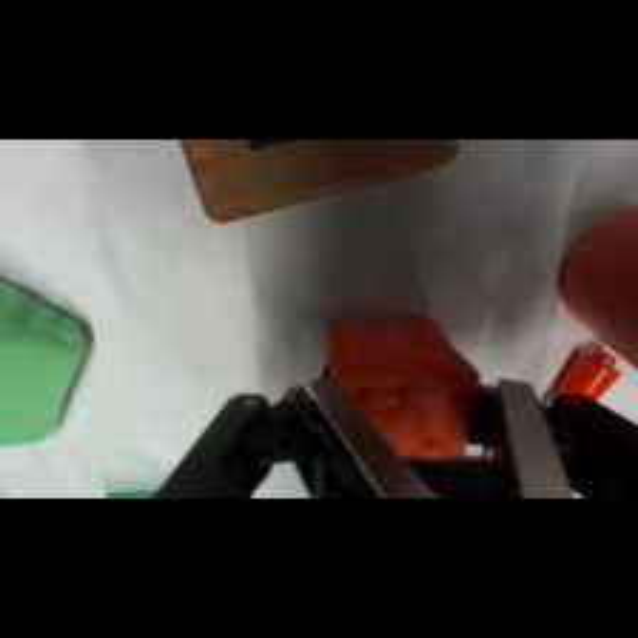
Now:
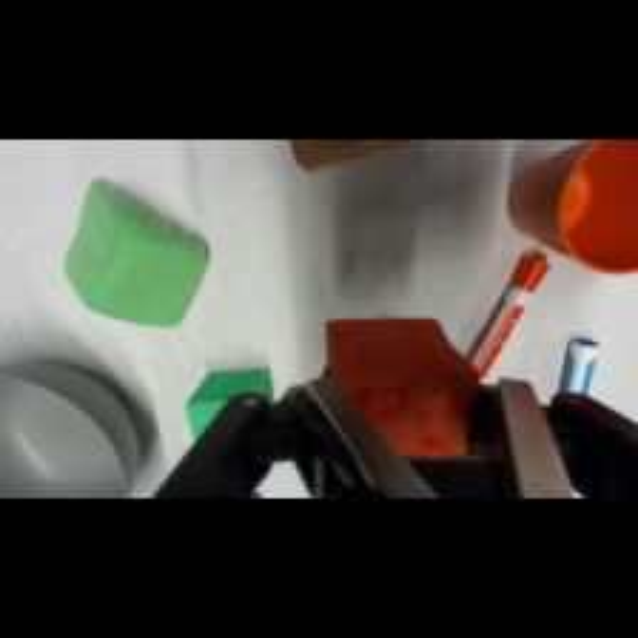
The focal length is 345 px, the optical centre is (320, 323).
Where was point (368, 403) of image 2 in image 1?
moved
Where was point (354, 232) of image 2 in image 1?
[316, 311]
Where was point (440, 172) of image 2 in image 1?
[454, 226]
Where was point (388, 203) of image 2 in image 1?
[370, 271]
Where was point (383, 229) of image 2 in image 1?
[361, 309]
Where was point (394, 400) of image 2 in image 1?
moved
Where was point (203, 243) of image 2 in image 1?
[80, 321]
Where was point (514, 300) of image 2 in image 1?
hidden
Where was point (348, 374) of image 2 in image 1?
on the gripper
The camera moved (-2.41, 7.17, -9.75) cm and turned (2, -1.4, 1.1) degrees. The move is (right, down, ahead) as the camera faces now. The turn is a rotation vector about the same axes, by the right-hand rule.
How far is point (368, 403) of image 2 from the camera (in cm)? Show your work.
Same point in image 1: it moved, so can't triangulate
Estimated depth ~ 12.2 cm
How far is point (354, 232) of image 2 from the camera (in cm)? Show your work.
Same point in image 1: (316, 311)
Lens distortion: small
With the camera's turn undone = (316, 311) rotated by (-2, 1.4, -1.1) degrees = (324, 323)
Shift in y = 323 - 232 = 91 px
Pixels from centre = 323 - 323 = 0 px
Depth = (focal length * move down - pixels from centre * move ahead) / shift = (345 * 7.17 - 0 * (-9.75)) / 91 = (2473.65 - 0) / 91 = 2473.65 / 91 = 27.2 cm
